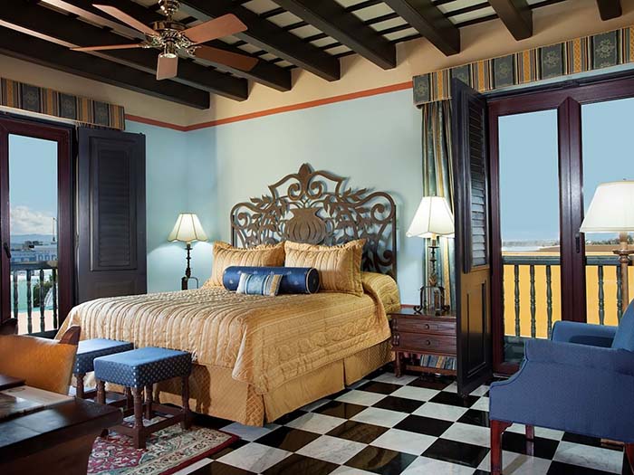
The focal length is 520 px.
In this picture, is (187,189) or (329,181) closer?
(329,181)

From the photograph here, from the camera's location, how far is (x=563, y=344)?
2.29m

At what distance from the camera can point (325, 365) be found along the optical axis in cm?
362

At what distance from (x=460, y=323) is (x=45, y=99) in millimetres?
4178

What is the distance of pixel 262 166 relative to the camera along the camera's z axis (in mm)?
5672

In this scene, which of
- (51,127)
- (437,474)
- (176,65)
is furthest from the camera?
(51,127)

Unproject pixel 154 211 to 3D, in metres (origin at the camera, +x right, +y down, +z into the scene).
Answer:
(-1.85, -0.30, 5.91)

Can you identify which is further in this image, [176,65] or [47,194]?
[47,194]

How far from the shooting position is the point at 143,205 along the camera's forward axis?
5.58m

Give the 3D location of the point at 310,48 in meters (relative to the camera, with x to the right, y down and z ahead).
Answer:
(-0.06, -1.72, 4.72)

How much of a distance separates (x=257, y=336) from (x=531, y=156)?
8.85ft

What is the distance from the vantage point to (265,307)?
3.37m

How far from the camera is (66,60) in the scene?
4.59m

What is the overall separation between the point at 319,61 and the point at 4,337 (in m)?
3.84

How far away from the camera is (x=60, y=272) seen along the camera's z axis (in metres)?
5.07

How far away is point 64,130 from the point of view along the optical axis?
507 cm

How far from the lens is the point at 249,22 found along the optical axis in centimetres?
402

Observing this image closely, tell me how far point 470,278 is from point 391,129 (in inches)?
66.8

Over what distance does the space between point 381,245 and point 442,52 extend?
1770 mm

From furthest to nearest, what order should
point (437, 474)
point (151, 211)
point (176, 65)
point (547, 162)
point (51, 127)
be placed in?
point (151, 211), point (51, 127), point (547, 162), point (176, 65), point (437, 474)

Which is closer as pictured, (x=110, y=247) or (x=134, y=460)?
(x=134, y=460)

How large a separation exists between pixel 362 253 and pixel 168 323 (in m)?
2.11

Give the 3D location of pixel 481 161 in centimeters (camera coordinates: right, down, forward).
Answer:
(129, -60, 408)
